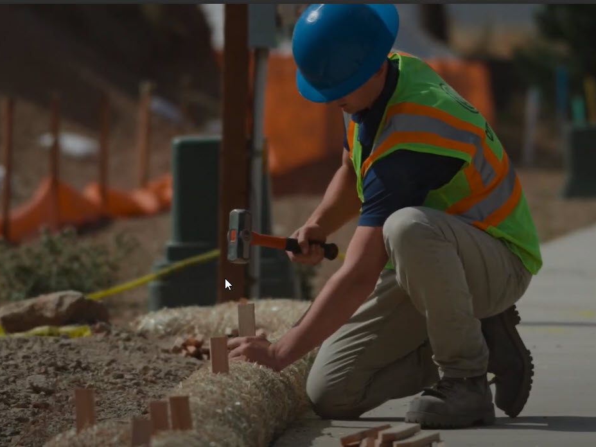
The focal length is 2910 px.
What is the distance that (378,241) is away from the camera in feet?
29.9

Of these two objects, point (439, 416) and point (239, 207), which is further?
point (239, 207)

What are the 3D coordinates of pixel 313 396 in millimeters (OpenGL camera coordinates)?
(52, -598, -10055)

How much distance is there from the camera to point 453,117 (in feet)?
30.0

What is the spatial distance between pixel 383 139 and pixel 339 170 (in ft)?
4.82

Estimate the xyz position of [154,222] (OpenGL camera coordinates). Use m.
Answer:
(-1.46, 0.01, -29.56)

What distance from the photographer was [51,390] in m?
10.9

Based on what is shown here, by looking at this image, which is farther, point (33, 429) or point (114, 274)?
point (114, 274)

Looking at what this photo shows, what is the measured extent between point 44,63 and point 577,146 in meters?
22.3

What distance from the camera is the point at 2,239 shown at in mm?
18944

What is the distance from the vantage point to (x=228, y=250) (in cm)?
942

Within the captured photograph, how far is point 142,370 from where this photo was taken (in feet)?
37.5

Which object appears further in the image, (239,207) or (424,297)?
(239,207)

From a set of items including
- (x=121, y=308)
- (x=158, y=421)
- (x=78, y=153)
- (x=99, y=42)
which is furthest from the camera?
(x=99, y=42)

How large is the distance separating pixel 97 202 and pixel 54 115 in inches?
131

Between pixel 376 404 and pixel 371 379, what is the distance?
95 mm

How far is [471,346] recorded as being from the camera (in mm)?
9479

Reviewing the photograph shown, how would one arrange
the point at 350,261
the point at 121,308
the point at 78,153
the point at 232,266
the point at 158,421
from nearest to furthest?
the point at 158,421
the point at 350,261
the point at 232,266
the point at 121,308
the point at 78,153

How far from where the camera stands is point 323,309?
8.94m

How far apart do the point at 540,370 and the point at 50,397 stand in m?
2.22

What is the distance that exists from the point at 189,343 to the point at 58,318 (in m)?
1.76

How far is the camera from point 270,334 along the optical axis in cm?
1268

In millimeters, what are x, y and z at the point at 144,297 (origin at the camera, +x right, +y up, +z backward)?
(-1037, -502, -19732)
